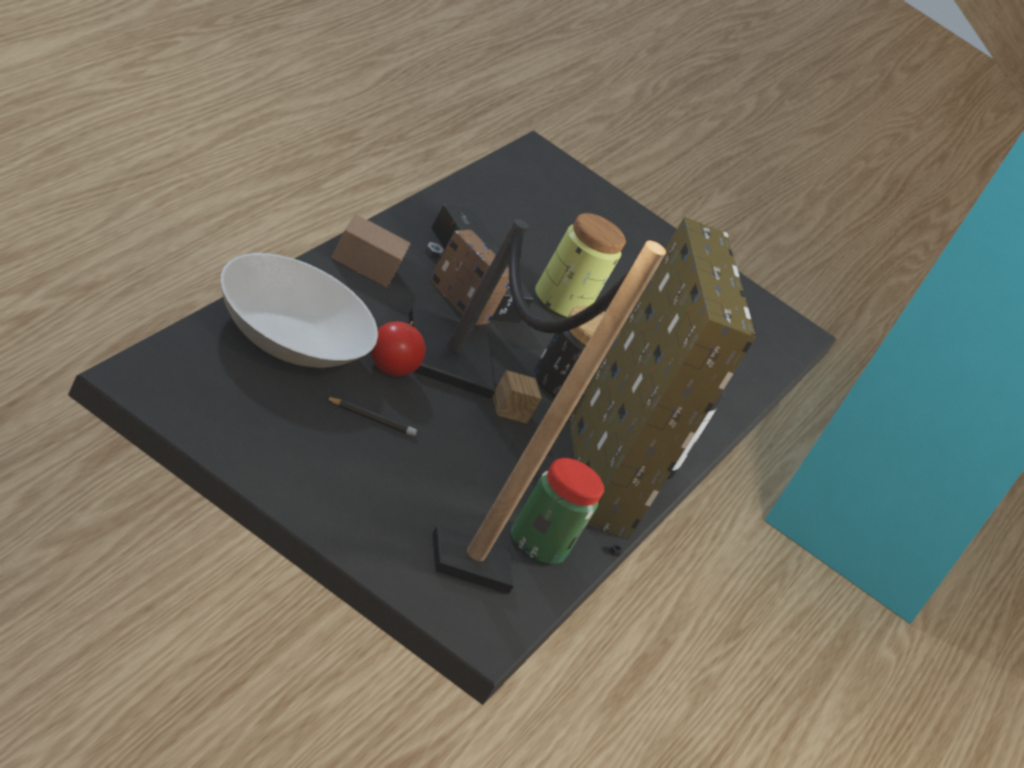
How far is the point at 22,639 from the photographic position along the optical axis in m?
2.96

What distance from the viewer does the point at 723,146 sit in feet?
17.55

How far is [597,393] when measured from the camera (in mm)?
2572

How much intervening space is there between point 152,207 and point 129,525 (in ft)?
2.91

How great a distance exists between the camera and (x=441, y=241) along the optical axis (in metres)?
2.83

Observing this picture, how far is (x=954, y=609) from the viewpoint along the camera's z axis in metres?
4.11

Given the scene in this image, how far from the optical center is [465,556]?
2296 millimetres

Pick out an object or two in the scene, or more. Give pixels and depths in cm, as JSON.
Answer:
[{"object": "block", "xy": [516, 397], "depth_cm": 255.9}, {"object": "box", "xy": [467, 273], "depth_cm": 270.2}]

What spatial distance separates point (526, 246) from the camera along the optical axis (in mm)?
2932

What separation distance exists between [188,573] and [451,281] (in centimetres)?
74.0

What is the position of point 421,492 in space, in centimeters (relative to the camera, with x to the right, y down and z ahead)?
(-9.5, 11.4, 237.9)

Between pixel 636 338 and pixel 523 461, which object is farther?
pixel 636 338

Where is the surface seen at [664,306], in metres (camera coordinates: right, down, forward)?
(0.166, -0.084, 2.466)

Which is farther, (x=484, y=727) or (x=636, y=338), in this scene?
(x=484, y=727)

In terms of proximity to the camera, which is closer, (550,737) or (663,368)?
(663,368)

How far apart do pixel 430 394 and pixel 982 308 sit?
1.50 m

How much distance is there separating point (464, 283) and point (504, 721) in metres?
0.83

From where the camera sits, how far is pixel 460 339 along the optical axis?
260.1 cm
